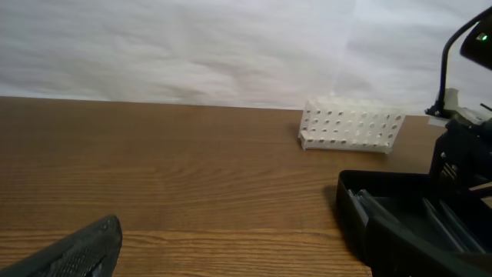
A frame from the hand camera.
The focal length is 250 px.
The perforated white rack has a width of 9.8 cm.
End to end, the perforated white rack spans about 18.8 cm.
